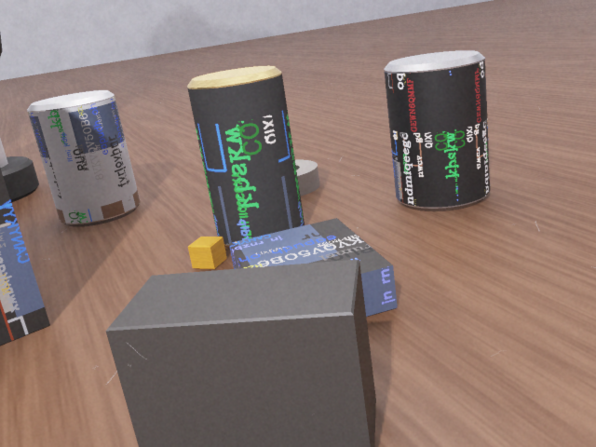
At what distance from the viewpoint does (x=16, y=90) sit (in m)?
2.25

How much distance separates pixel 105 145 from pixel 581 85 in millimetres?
660

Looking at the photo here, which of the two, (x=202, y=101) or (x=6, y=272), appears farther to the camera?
(x=202, y=101)

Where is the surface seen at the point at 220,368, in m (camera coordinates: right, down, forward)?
(-0.027, 0.050, 0.213)

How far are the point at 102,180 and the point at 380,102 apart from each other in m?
0.52

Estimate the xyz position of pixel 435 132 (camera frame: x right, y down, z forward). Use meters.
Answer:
(0.098, -0.065, 0.438)

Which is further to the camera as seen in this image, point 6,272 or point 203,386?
point 6,272

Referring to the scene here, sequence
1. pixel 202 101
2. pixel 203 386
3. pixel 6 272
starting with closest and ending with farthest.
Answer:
pixel 203 386 → pixel 6 272 → pixel 202 101

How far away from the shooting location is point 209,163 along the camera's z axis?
429 mm

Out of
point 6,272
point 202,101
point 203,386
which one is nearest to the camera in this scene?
point 203,386

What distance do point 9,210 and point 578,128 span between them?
0.55 meters

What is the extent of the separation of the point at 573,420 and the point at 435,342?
0.08 m

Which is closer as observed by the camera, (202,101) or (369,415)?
(369,415)

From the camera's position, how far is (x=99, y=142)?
21.14 inches

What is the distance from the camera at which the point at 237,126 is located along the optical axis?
0.41m

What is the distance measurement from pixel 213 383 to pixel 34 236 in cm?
39.6

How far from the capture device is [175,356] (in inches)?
8.41

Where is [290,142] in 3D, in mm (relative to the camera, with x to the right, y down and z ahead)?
(-6, -58, 436)

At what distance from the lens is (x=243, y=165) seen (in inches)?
16.42

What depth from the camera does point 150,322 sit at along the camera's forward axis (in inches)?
8.38

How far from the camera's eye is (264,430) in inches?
8.65

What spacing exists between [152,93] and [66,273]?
1148 mm

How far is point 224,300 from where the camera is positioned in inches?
8.69
